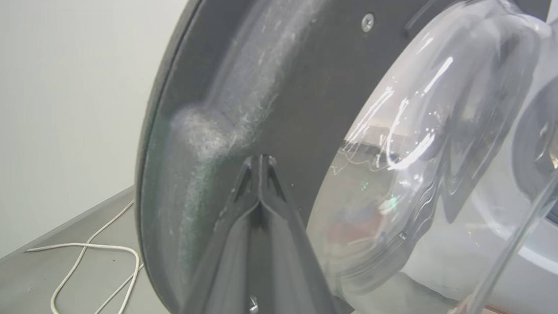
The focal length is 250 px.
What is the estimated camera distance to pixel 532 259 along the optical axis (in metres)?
0.452

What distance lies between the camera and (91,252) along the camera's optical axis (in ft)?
2.315

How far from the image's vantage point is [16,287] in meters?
0.612

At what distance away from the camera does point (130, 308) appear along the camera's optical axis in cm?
58.8

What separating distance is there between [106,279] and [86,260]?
10.7 centimetres

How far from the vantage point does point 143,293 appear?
0.619 meters

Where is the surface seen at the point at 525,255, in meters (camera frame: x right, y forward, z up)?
(0.455, 0.453, -0.182)

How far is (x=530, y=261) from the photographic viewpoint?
0.452 m

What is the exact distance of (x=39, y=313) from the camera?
563 mm

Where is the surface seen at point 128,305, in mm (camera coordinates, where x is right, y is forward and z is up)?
(-367, 594, -364)

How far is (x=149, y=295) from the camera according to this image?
613 mm
